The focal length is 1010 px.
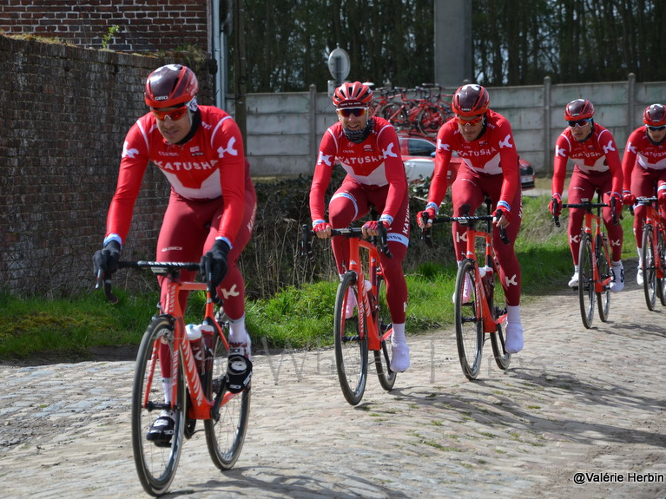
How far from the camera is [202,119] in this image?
5.61 metres

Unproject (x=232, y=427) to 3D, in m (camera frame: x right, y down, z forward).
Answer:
(-0.57, 1.01, 5.69)

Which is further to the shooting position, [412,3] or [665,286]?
[412,3]

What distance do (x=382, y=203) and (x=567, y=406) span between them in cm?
206

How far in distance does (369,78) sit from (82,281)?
3528cm

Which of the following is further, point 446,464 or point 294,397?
point 294,397

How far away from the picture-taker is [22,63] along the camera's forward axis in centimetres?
1120

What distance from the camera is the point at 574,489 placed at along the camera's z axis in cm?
556

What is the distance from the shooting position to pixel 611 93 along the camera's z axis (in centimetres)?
3320

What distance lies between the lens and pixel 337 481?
526 cm

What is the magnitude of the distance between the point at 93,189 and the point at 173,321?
8.00 m

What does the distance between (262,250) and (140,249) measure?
5.39ft

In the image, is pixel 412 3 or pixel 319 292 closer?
pixel 319 292

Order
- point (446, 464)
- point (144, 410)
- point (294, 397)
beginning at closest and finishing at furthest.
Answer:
point (144, 410) → point (446, 464) → point (294, 397)

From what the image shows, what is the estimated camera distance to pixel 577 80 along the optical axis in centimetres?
4723

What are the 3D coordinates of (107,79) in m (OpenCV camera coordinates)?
(-2.89, -2.18, 12.91)

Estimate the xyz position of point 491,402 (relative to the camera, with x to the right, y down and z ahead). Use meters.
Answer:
(1.16, 1.12, 7.37)

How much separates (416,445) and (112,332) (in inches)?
187

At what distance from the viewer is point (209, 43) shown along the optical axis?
15.7 meters

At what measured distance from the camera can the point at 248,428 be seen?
22.1 feet

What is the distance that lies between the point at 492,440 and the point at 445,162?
2.74 meters

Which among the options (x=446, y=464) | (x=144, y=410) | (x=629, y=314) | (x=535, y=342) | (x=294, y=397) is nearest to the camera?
(x=144, y=410)

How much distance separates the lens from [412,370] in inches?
343
